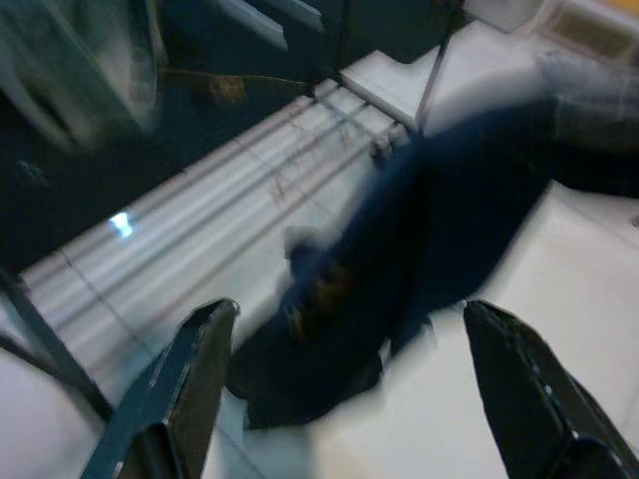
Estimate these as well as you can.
How far back from the lens is the spot at pixel x=304, y=131? Give it in millimeters. Digits only. Answer: 1270
How far back from the lens is the spot at pixel x=335, y=148? Give it in millimeters. Digits only. Answer: 1251
How far back from the lens is the spot at pixel x=300, y=458? Give it in millimeters. Digits only. Answer: 804
How far back from the lens is the spot at pixel x=229, y=250? Give it in millimeters. Digits only. Answer: 1010
How far back from the lens is the spot at pixel x=249, y=239? Give it in millimeters. Digits only. Answer: 1033
How far back from the lens is the spot at pixel x=179, y=266? Give it in millimeters. Digits only. Answer: 970
The spot at pixel x=345, y=137 closer than 580 millimeters to the lens? Answer: No.
If you stretched a string from the spot at pixel x=179, y=266 straight to the spot at pixel x=304, y=131, how long would it be? Give it in millimeters. Digits only. Answer: 583
